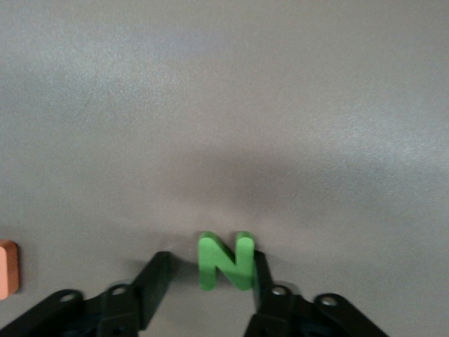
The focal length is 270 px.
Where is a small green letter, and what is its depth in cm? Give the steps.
Pixel: (215, 255)
Edges: (198, 261), (253, 261)
Span in the image = 253 − 198 = 55 px
Real span ≈ 2.9 cm
Depth = focal length × real span / span in the image = 270 × 2.9 / 55 = 14.2 cm
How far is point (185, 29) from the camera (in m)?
0.134
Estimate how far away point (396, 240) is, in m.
0.153
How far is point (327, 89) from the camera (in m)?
0.139
